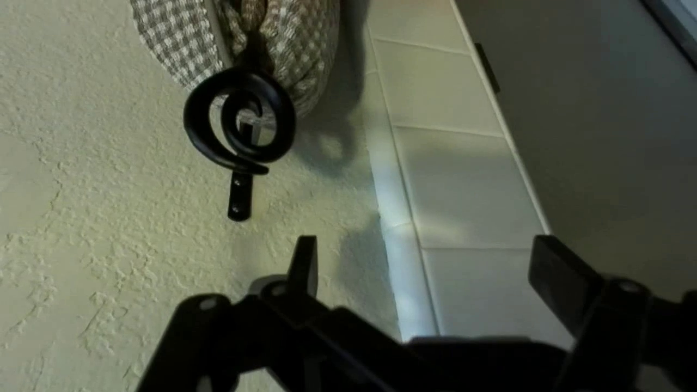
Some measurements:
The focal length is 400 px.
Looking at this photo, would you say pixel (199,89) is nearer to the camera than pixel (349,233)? Yes.
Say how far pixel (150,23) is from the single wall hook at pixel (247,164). 4.0 inches.
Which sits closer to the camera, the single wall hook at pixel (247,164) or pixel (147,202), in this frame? The single wall hook at pixel (247,164).
